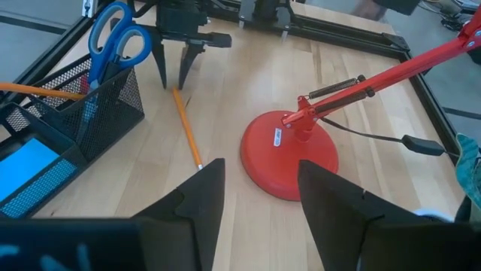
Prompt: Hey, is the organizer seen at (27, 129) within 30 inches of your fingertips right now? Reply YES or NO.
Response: YES

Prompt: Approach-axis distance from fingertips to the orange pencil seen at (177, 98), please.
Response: Roughly 30.7 centimeters ahead of the tips.

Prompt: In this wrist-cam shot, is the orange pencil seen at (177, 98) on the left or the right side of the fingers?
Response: Left for the orange pencil seen at (177, 98).

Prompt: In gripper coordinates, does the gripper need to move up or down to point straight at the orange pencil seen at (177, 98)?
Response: Go down.

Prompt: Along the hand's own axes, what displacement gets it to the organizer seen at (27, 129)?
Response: It's 29.4 centimeters to the left, 4.8 centimeters down and 21.0 centimeters forward in the gripper's frame.

